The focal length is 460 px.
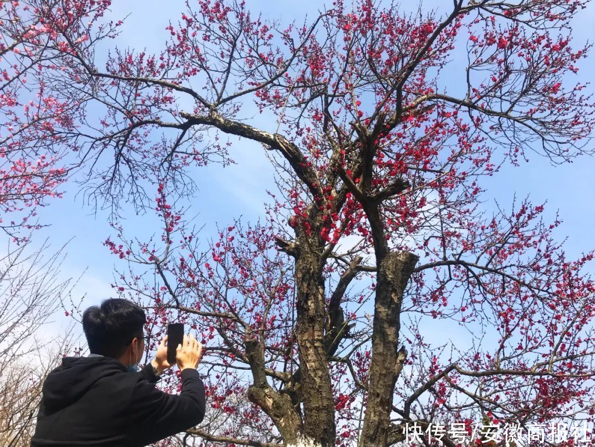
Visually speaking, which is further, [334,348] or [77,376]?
[334,348]

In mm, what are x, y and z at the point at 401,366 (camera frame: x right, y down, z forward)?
(1139, 1554, 4984)

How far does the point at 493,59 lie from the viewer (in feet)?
19.9

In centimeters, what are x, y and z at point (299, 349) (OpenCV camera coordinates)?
(3, 148, 540)

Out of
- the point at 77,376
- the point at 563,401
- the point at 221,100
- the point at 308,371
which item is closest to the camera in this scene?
the point at 77,376

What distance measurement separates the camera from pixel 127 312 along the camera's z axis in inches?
80.2

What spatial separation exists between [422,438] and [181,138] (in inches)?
221

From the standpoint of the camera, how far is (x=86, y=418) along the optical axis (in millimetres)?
1723

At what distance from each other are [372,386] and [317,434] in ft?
2.58

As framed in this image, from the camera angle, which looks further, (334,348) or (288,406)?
(334,348)

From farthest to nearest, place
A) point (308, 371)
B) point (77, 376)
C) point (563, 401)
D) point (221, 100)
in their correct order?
1. point (221, 100)
2. point (563, 401)
3. point (308, 371)
4. point (77, 376)

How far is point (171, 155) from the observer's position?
786 cm

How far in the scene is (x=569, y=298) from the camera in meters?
6.32

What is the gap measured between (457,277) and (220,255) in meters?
3.74

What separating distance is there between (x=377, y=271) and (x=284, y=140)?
99.8 inches

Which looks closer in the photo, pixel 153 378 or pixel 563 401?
pixel 153 378

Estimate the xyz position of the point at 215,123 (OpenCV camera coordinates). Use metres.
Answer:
(-1.26, -1.53, 7.04)

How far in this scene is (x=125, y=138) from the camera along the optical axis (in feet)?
24.8

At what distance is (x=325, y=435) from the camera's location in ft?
15.9

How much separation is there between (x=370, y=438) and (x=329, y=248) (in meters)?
2.27

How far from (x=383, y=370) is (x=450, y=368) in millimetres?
997

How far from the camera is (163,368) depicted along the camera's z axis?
218 cm

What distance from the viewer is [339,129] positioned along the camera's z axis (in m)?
5.59
